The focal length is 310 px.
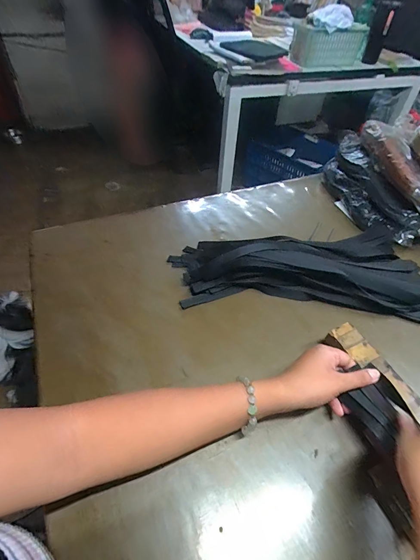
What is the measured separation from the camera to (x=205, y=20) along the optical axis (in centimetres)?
203.3

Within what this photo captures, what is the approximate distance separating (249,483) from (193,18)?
2.407m

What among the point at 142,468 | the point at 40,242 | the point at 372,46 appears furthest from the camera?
the point at 372,46

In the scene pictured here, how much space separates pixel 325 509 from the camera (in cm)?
32.1

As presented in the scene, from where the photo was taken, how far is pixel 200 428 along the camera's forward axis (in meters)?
0.299

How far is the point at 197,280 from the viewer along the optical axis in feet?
1.593

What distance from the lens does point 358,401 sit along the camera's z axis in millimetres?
365

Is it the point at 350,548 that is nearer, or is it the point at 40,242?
the point at 350,548

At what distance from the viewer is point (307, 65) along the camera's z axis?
1296 mm

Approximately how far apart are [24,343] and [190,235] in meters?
0.803

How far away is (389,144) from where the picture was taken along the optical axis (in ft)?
1.945

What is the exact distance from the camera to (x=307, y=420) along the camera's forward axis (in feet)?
1.234

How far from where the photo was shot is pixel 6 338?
103.4cm

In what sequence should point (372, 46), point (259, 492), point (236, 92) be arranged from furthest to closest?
point (372, 46) > point (236, 92) > point (259, 492)

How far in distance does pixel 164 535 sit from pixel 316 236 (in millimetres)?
519

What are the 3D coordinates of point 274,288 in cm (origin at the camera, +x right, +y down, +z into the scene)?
(10.3, 1.4, 49.7)

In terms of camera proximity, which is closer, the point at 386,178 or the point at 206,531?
the point at 206,531

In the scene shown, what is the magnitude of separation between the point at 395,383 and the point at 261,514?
209 mm

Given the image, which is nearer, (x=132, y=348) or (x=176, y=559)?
(x=176, y=559)

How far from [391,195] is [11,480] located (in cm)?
66.1

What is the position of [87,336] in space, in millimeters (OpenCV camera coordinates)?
(-183, 84, 460)

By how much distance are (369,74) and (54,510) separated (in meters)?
1.785

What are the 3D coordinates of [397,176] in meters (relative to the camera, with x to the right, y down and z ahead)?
(0.339, -0.188, 0.559)
